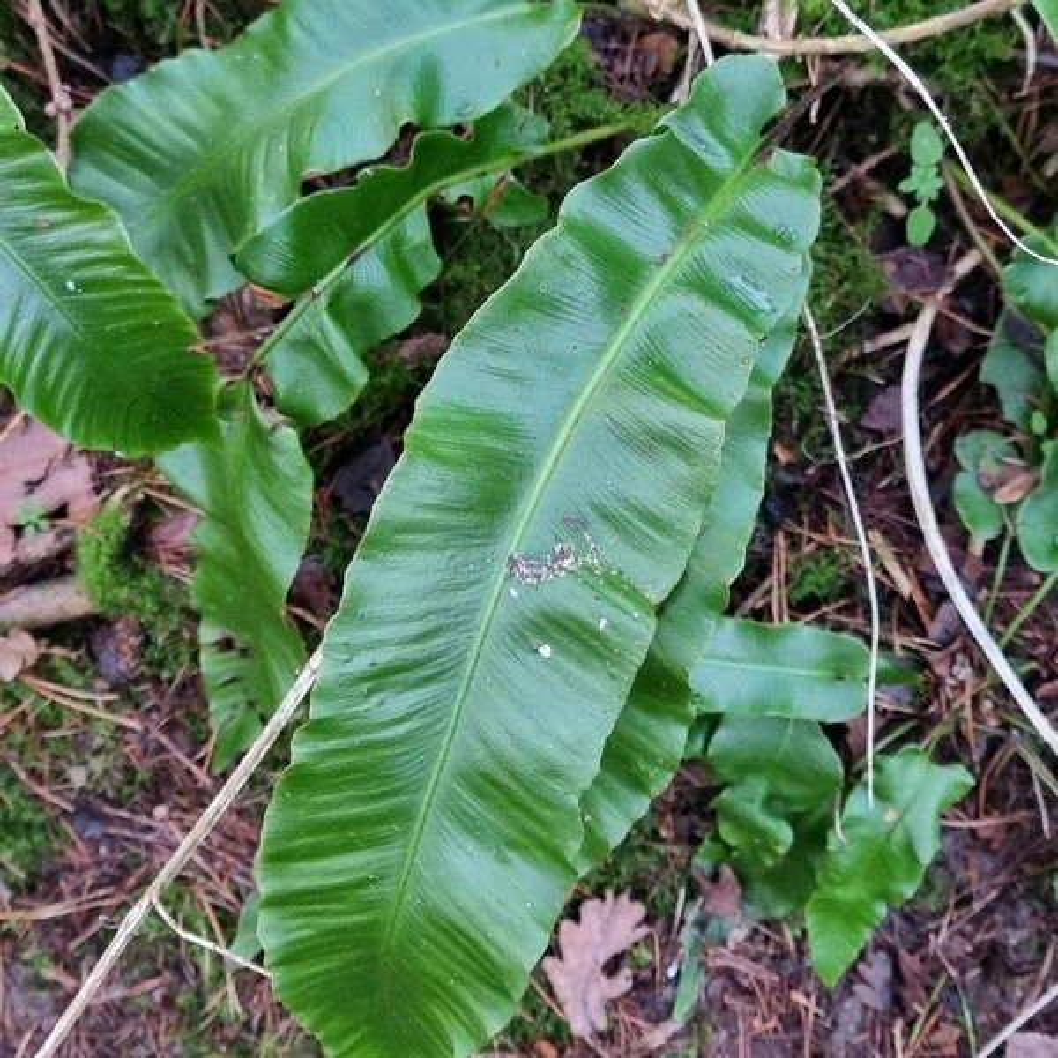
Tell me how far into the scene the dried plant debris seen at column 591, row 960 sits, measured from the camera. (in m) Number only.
0.617
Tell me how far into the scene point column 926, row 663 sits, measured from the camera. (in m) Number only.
0.621
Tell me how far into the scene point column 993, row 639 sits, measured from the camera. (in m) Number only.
0.614
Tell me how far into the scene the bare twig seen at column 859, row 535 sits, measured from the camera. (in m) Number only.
0.605
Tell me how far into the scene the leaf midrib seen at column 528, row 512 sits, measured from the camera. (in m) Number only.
0.505
